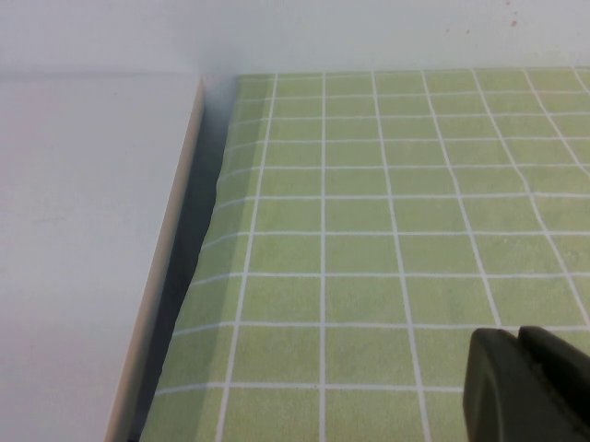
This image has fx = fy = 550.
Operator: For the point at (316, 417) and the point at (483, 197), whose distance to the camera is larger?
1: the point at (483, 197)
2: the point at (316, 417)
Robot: 1
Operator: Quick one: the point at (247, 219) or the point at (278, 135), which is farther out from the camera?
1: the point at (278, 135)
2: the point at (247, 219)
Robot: 1
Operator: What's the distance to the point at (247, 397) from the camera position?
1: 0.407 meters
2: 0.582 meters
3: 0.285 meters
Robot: 3
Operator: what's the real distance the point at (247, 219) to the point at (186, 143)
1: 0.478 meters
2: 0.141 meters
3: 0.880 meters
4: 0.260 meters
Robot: 2
